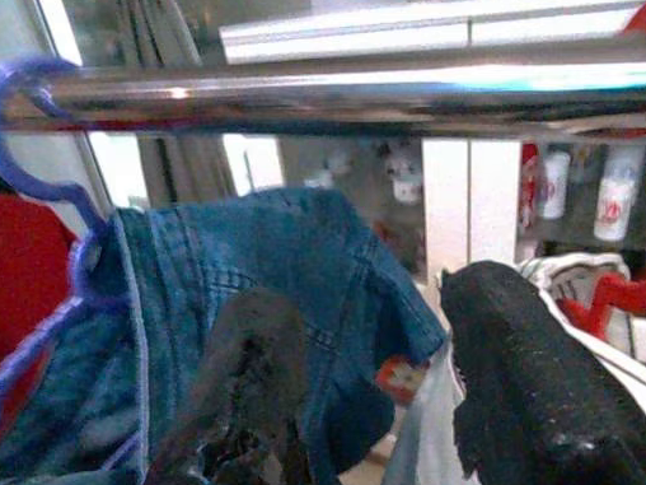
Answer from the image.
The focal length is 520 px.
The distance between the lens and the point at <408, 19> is 64.0cm.
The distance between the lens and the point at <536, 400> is 6.1cm.
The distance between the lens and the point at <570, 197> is 72.9cm.
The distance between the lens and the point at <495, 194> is 68.8cm.
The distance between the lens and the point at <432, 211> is 74.2cm.
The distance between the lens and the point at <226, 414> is 6.5cm.
